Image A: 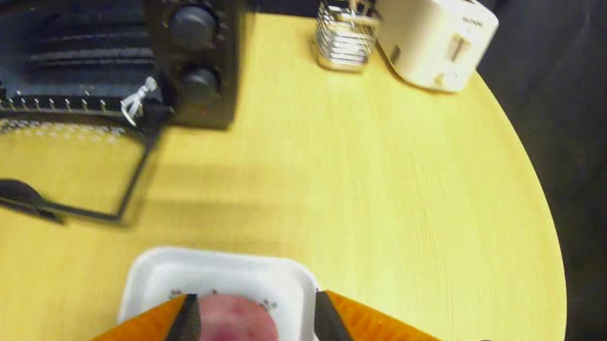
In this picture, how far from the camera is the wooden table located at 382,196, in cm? about 30.6 cm
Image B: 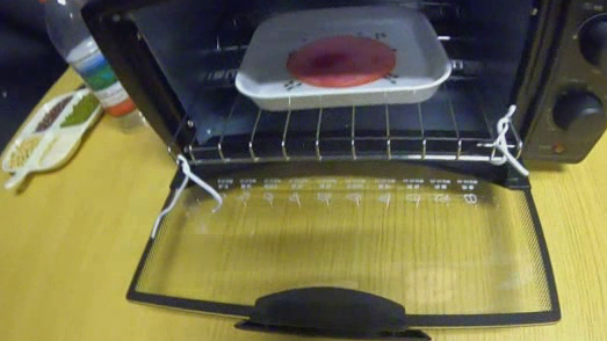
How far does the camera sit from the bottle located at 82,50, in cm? about 28.4 cm
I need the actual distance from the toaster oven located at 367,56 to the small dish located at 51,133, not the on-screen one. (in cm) about 39.2 cm
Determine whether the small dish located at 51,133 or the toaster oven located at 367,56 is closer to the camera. the toaster oven
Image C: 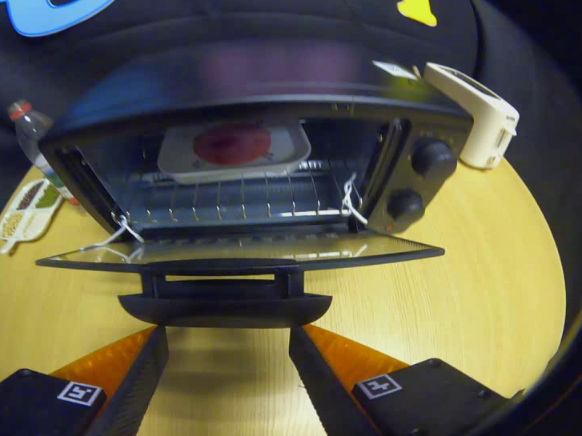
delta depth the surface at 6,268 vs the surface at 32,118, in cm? about 3.4 cm
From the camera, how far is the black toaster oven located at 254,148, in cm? about 27.7 cm
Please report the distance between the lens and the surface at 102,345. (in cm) about 17.7 cm
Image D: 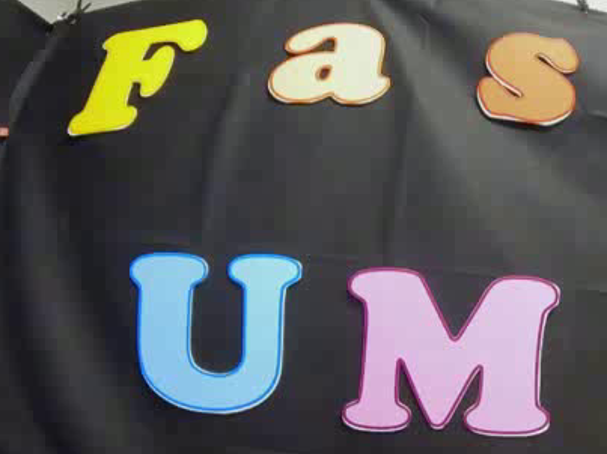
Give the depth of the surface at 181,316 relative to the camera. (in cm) about 86.7 cm
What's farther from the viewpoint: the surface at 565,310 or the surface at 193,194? the surface at 193,194
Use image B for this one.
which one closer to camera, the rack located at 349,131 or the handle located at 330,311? the handle
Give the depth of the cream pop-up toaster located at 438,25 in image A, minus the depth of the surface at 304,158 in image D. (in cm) -56.1 cm
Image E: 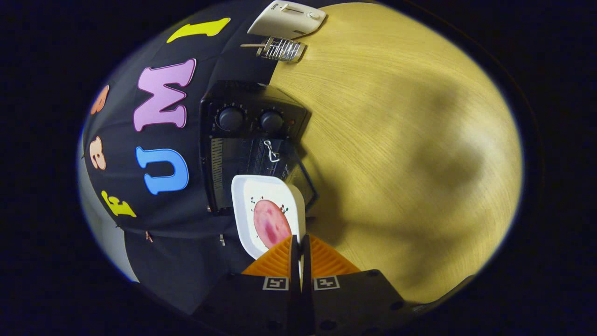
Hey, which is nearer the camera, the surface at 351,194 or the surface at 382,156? the surface at 382,156
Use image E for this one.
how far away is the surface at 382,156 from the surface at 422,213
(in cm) about 9.1 cm
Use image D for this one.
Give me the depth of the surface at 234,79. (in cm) about 97.7 cm
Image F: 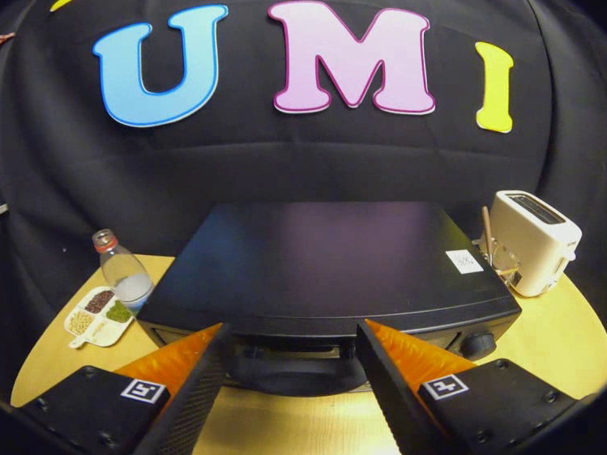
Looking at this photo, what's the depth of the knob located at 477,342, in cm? about 17.4 cm
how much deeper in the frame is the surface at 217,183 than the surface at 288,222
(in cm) about 25.4 cm
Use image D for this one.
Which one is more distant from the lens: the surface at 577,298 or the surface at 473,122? the surface at 473,122
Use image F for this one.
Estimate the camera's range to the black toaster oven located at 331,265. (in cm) about 23.3 cm
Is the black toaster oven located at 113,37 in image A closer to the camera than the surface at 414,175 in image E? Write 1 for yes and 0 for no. 0
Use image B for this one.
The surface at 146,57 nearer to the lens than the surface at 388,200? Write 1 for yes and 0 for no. 1
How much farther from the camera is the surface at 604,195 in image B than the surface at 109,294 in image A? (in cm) 3.5 cm
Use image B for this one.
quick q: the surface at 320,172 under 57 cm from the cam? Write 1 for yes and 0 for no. 1
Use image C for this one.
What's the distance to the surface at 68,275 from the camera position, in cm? about 21.7 cm
